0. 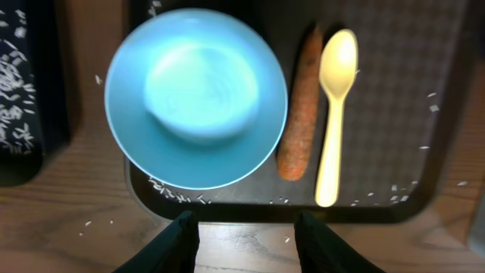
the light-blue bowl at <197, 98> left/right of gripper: left
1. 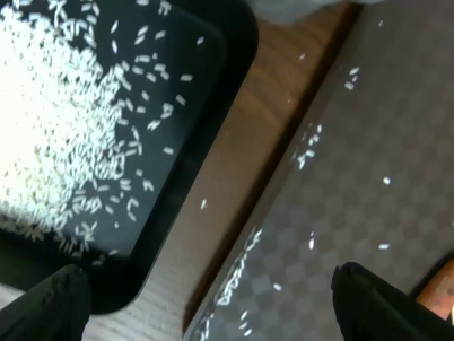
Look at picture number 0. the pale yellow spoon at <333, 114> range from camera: 21.2 centimetres
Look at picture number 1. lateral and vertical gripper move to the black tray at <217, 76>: 0.6 centimetres to the right, 1.6 centimetres up
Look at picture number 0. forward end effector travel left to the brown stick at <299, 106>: 11.8 centimetres
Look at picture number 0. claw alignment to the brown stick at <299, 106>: 4.5 centimetres to the right, 0.7 centimetres up
